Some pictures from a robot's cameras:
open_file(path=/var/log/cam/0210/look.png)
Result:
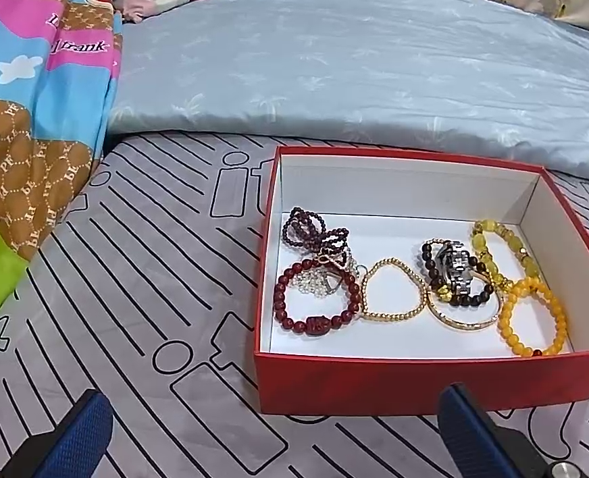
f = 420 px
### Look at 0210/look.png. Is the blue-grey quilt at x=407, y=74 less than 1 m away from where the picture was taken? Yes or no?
Yes

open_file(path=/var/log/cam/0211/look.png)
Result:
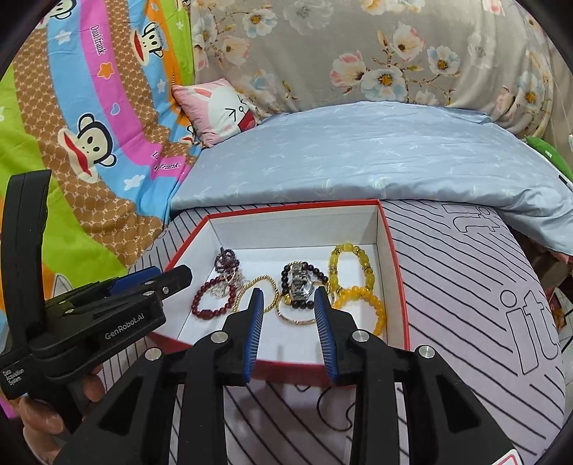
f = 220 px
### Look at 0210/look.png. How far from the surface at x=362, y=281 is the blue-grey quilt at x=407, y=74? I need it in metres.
0.356 m

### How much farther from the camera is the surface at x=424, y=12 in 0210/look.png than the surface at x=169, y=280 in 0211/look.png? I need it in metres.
0.699 m

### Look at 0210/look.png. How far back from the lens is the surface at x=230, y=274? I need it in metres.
0.301 m

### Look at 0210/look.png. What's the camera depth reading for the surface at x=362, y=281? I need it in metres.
0.292 m

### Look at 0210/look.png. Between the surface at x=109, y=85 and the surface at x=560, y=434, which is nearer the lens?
The surface at x=560, y=434

